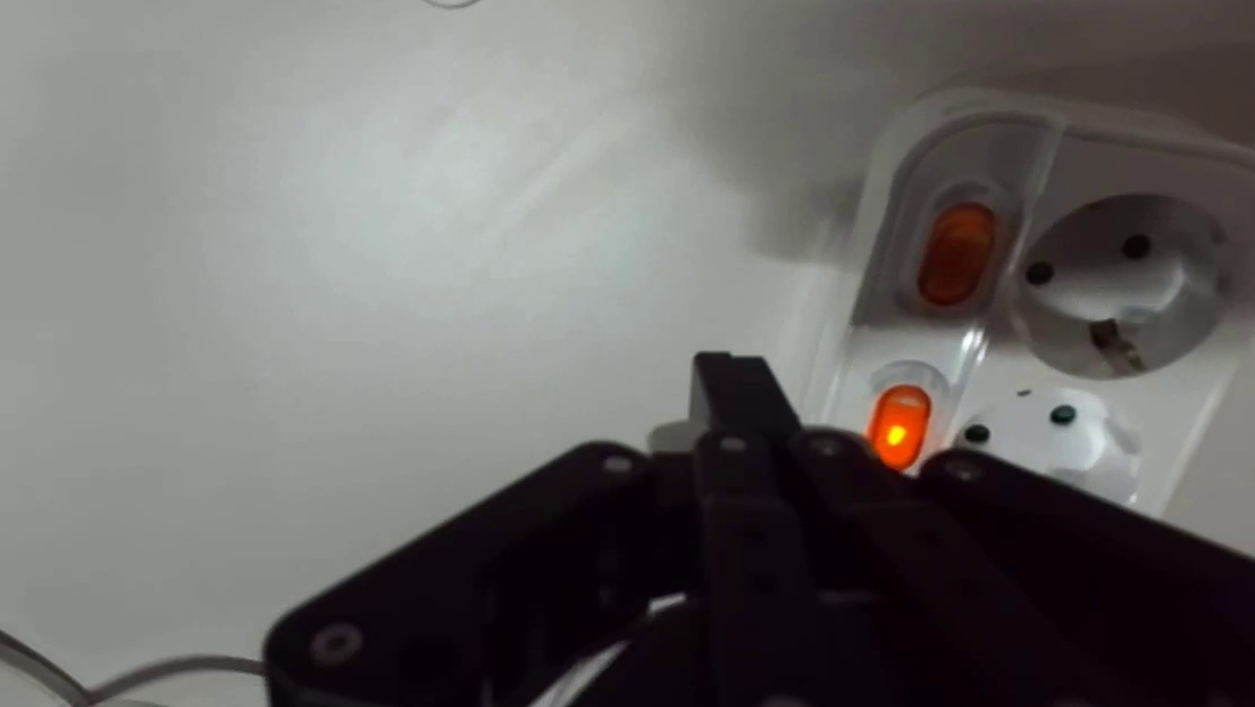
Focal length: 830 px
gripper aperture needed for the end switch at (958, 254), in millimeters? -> Maybe 14 millimeters.
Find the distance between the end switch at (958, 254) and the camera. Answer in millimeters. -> I'd say 182 millimeters.
